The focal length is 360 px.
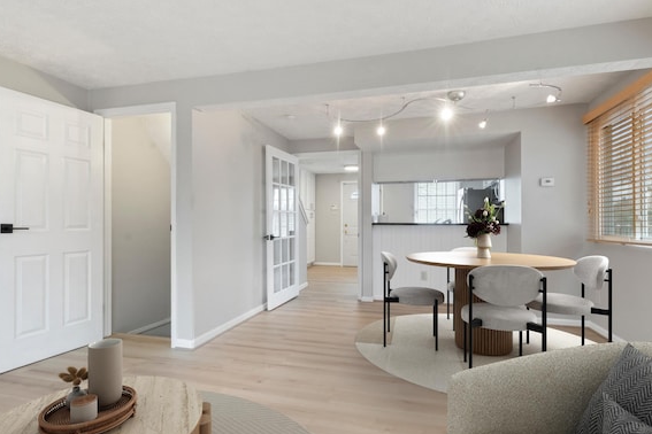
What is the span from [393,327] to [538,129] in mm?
2656

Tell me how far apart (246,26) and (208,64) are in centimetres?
70

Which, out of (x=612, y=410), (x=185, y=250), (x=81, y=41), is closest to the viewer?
(x=612, y=410)

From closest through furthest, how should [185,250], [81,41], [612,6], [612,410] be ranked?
[612,410]
[612,6]
[81,41]
[185,250]

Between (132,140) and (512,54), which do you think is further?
(132,140)

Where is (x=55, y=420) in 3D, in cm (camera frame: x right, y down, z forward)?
(-87, 66, 114)

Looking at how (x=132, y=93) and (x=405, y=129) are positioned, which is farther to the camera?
(x=405, y=129)

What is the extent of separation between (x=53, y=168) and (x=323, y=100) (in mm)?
2248

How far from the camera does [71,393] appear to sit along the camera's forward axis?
47.8 inches

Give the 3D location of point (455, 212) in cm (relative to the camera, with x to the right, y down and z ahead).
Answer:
(201, -6, 557)

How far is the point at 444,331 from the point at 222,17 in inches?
128

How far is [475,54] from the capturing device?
250 centimetres

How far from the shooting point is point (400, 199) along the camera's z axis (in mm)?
5800

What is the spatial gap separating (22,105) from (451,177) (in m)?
4.59

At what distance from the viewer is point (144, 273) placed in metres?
4.00

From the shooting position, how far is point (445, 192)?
220 inches

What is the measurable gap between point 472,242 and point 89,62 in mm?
4482

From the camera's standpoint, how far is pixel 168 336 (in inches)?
147

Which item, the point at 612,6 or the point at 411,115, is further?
the point at 411,115

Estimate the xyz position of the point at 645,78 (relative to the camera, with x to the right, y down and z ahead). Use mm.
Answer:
(2418, -1046, 2757)

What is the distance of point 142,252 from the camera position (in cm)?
398

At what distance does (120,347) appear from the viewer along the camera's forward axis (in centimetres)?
128

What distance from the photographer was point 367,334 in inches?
134
